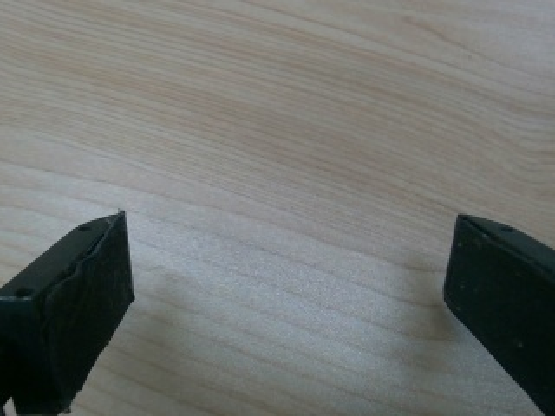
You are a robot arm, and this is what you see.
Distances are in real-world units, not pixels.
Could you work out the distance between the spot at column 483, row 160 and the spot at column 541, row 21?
3 inches
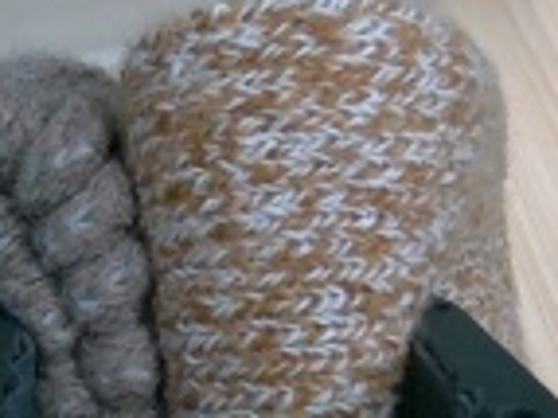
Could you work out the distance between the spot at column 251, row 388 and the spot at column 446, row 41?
2 inches
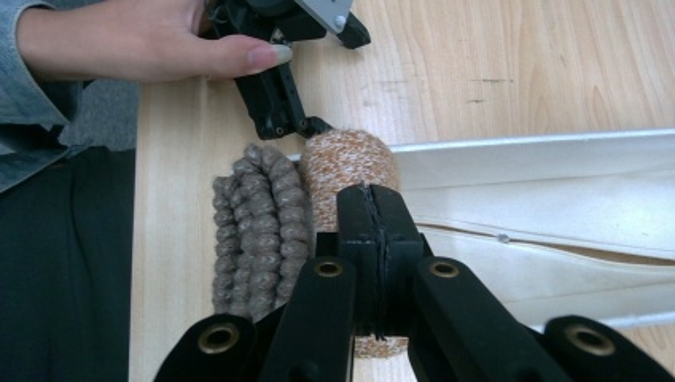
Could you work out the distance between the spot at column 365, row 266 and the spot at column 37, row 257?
14 inches
